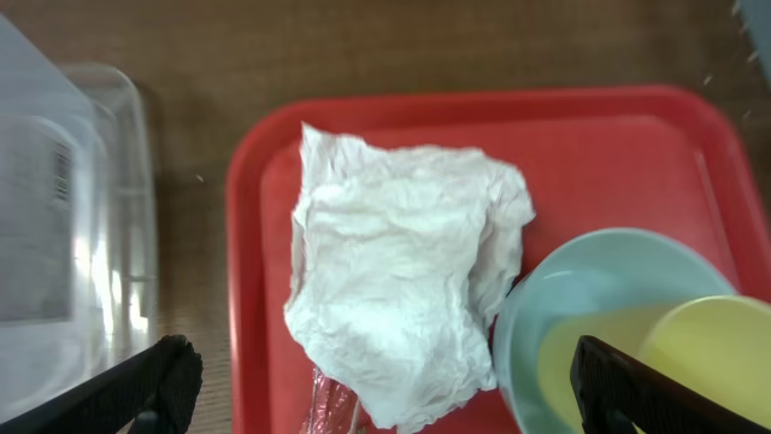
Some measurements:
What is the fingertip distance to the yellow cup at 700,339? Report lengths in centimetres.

Something like 13.7 centimetres.

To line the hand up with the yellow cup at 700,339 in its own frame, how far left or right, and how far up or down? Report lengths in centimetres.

Go 12.4 centimetres to the right and 3.7 centimetres down.

